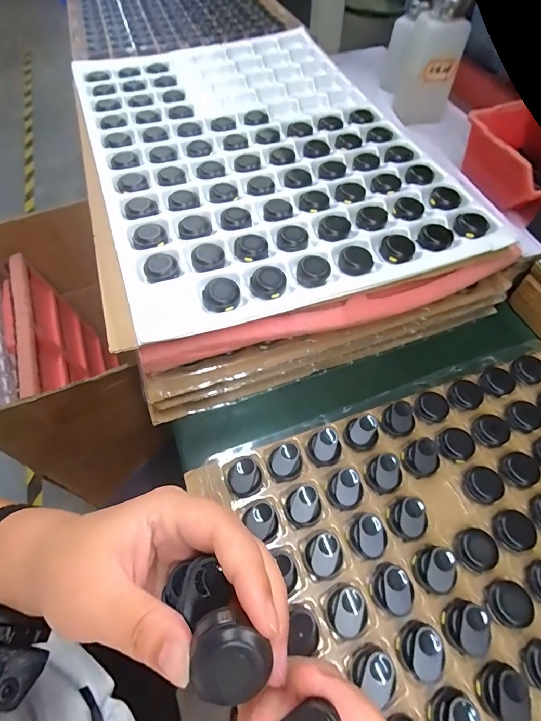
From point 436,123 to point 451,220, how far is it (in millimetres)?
239

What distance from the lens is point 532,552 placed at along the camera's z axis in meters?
0.287

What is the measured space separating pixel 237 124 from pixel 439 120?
0.276 meters

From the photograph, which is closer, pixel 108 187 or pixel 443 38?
pixel 108 187

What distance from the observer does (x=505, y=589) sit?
0.899 ft

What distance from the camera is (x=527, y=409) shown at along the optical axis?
350 mm

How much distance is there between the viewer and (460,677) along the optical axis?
248 mm

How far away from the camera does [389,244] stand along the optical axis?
34.8cm

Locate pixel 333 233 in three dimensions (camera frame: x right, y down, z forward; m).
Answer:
(0.059, -0.119, 0.357)

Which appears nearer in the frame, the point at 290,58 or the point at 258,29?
the point at 290,58

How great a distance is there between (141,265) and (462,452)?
1.043 feet

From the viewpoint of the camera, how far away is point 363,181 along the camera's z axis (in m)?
0.398

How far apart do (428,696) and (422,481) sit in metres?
0.137

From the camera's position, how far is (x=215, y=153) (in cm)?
42.0

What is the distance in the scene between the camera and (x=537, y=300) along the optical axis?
1.304 ft

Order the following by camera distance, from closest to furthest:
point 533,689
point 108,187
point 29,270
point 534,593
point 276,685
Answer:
point 276,685 → point 533,689 → point 534,593 → point 108,187 → point 29,270

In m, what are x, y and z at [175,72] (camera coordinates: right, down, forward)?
(-0.130, -0.392, 0.516)

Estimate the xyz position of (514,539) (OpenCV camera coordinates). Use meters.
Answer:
(0.185, 0.136, 0.292)

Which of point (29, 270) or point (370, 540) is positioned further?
point (29, 270)

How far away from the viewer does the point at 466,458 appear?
0.327m

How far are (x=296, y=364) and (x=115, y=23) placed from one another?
0.639m

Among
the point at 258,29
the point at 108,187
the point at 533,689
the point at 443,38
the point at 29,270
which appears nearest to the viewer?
the point at 533,689

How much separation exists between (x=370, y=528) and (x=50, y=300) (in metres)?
0.706
